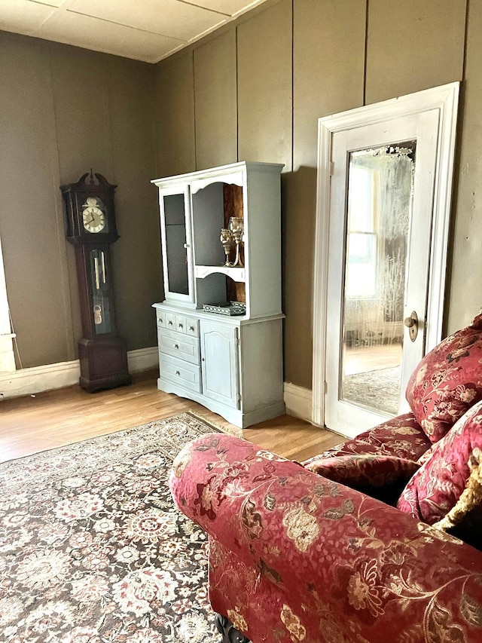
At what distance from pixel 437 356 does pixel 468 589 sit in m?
1.18

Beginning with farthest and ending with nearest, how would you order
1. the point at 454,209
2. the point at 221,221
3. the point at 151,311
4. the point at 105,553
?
the point at 151,311 > the point at 221,221 > the point at 454,209 > the point at 105,553

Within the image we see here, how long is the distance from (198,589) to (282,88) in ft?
9.85

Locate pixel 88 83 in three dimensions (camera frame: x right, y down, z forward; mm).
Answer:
(-1321, -2061, 4121)

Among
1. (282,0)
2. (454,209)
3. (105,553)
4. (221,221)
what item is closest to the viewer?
(105,553)

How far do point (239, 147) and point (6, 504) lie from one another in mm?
2836

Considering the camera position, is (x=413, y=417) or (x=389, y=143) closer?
(x=413, y=417)

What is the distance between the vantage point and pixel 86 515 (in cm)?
233

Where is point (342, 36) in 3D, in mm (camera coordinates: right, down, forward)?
(599, -1684, 2814)

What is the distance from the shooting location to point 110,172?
14.3 ft

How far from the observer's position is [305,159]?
3174 millimetres

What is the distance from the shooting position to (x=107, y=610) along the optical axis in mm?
1754

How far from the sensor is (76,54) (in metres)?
4.03

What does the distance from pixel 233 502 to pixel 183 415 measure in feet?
8.02

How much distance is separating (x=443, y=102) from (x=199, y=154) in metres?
2.19

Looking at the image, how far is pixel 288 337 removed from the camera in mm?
3504

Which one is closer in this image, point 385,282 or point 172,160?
point 385,282

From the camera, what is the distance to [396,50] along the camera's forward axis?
2557 millimetres

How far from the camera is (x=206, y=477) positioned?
1263 millimetres

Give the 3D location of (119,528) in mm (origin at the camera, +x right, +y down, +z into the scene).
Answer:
(-570, 967, 2230)

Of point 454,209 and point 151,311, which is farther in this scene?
point 151,311

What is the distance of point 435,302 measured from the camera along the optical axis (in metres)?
2.54

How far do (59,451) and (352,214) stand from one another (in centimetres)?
235
